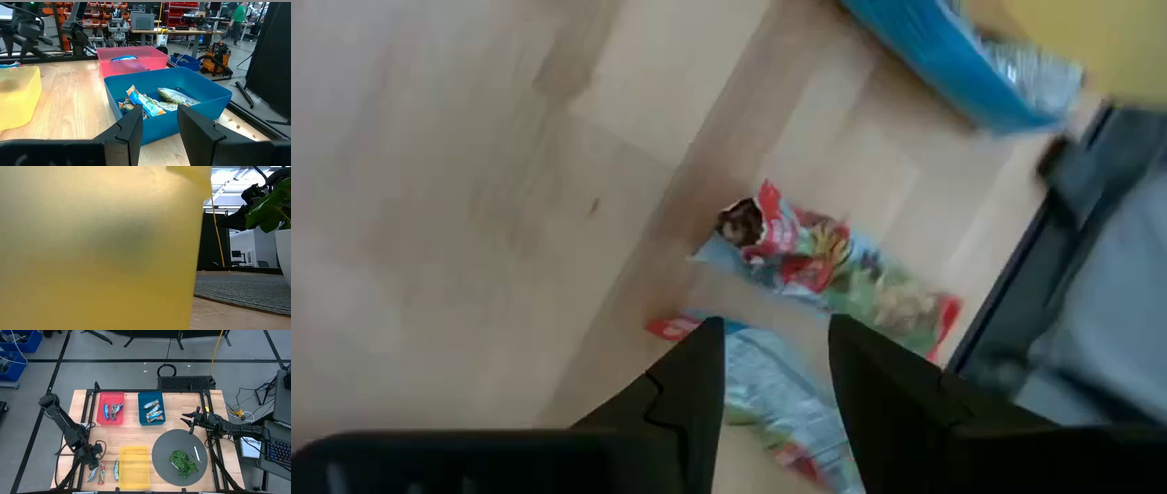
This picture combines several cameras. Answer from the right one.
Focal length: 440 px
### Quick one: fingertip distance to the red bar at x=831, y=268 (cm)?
4.7 centimeters.

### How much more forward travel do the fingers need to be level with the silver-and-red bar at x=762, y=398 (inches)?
1.5 inches.

